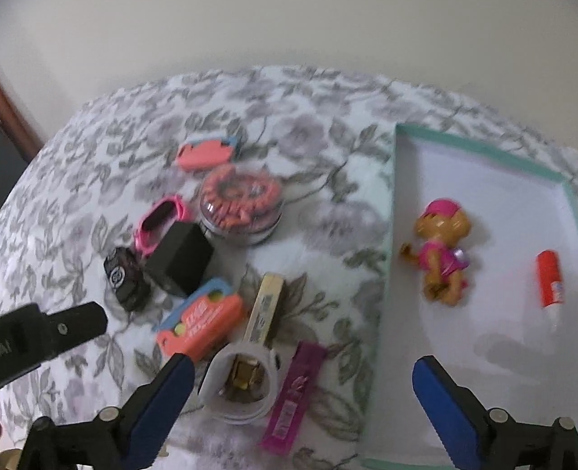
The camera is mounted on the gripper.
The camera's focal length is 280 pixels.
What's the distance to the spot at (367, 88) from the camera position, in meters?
0.351 m, roughly.
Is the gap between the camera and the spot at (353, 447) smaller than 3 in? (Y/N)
N
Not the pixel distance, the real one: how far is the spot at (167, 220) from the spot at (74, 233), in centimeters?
They're about 15.8 cm apart.
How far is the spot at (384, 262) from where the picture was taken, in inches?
I'd say 8.3 in.
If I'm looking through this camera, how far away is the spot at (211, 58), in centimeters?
Estimated at 46.2 cm.
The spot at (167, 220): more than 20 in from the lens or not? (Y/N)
N
